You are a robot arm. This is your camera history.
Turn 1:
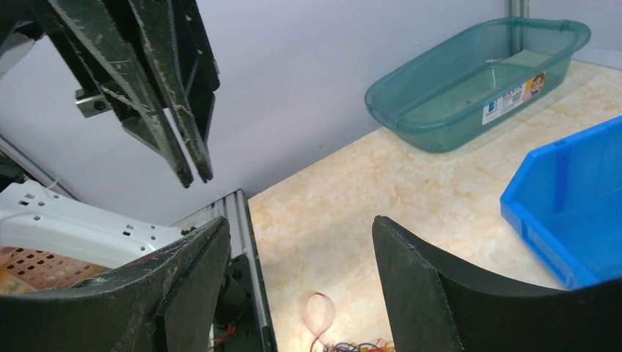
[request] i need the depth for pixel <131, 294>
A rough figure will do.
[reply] 7 cm
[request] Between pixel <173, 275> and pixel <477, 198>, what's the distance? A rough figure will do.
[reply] 47 cm
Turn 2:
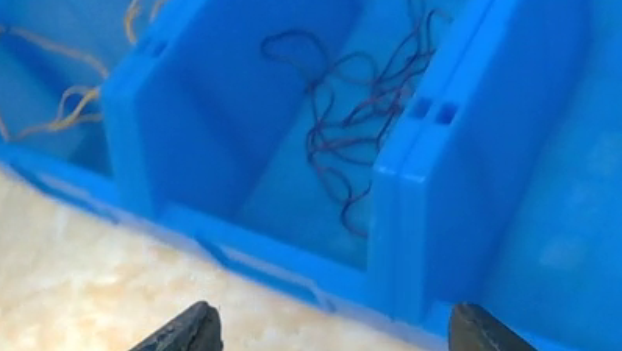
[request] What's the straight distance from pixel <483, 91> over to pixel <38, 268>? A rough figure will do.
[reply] 31 cm
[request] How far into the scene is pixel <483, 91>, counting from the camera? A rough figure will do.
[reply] 26 cm
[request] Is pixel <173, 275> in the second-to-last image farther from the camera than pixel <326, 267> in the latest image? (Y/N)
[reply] N
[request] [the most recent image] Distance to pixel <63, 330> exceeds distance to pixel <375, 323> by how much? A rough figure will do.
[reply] 9 cm
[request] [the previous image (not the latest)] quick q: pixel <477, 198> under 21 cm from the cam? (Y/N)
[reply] N
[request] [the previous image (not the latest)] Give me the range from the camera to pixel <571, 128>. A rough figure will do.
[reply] 49 cm
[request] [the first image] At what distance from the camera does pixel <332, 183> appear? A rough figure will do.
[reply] 63 cm
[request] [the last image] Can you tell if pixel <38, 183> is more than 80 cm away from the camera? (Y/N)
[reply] N
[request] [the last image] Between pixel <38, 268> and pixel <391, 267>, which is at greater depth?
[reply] pixel <38, 268>
